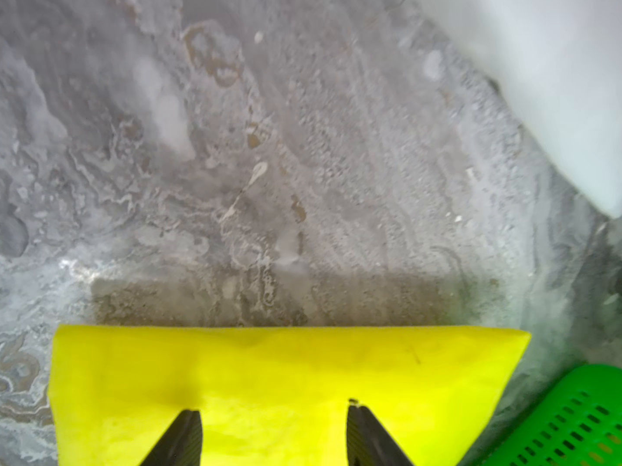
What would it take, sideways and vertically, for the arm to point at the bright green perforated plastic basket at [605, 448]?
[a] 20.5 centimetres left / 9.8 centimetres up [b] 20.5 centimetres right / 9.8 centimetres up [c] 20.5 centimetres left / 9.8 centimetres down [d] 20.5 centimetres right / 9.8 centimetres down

d

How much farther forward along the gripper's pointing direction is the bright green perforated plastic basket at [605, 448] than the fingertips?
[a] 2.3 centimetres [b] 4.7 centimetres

b

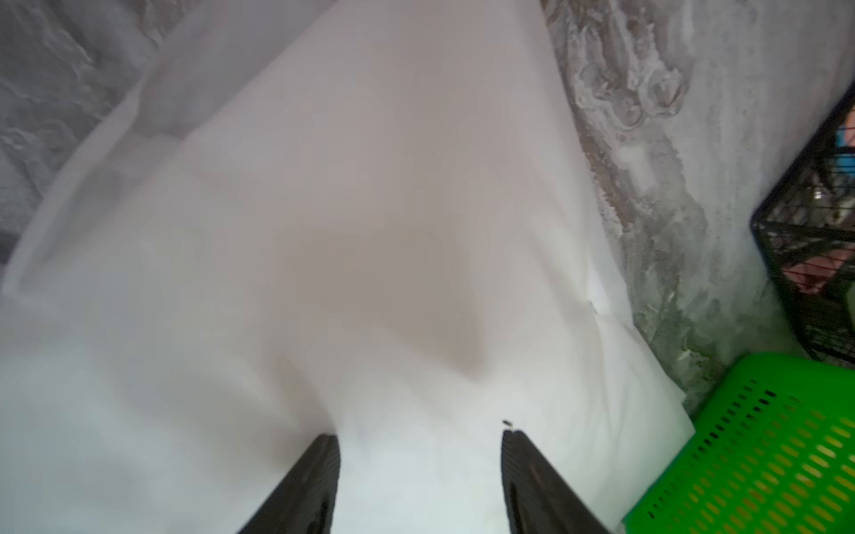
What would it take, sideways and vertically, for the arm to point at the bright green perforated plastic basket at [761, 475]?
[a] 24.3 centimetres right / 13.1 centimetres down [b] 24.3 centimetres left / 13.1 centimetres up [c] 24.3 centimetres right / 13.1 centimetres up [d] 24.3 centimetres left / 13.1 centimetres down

a

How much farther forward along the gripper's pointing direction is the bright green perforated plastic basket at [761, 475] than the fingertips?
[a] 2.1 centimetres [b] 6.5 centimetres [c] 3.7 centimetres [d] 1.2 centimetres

b

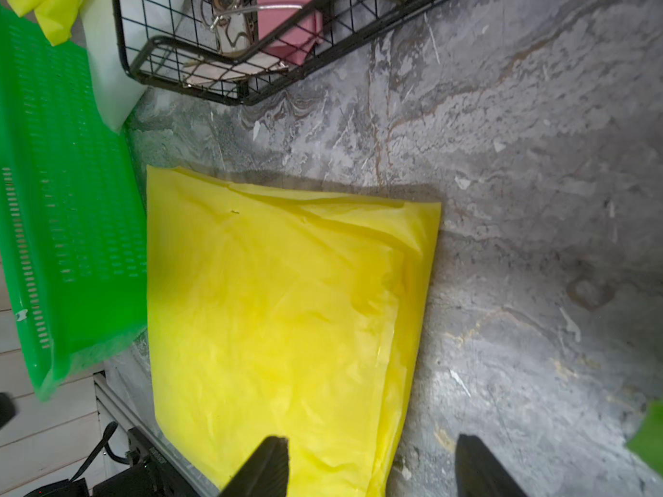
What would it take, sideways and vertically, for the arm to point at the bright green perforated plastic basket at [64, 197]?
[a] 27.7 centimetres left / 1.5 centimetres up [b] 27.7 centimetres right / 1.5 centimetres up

a

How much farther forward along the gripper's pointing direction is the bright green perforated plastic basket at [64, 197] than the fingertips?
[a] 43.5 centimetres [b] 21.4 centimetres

b

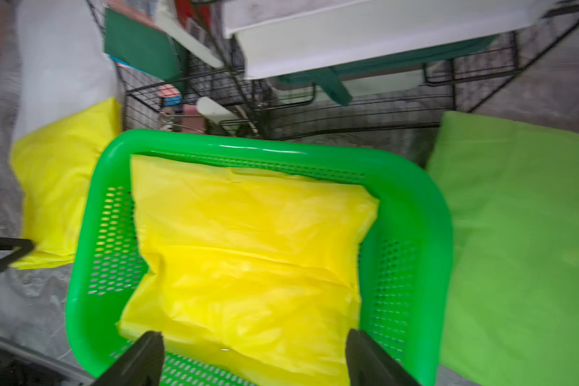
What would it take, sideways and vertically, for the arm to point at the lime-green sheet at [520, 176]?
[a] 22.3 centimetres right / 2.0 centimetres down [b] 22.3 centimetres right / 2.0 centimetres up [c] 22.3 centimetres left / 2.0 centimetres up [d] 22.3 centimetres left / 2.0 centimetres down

b

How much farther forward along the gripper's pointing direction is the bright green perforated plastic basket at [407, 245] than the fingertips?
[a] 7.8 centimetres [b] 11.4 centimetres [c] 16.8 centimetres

b

